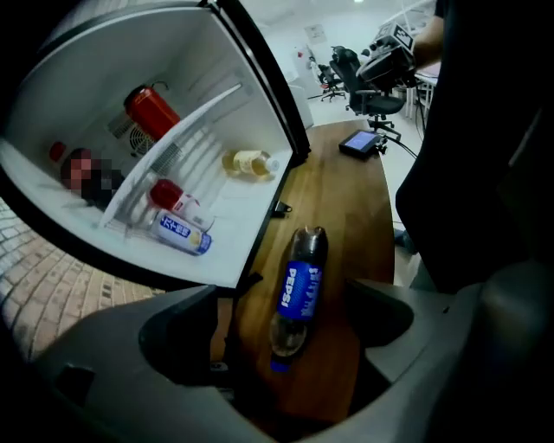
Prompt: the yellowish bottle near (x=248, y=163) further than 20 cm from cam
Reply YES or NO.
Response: YES

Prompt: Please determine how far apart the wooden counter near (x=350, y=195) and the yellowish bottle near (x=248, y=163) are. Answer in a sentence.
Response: The direct distance between the wooden counter near (x=350, y=195) and the yellowish bottle near (x=248, y=163) works out to 25.0 cm.

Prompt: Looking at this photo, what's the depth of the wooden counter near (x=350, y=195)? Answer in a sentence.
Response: Looking through the camera, the wooden counter near (x=350, y=195) is about 27.0 cm away.

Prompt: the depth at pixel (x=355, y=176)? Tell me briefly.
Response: The distance between the lens and pixel (x=355, y=176) is 28.8 cm.

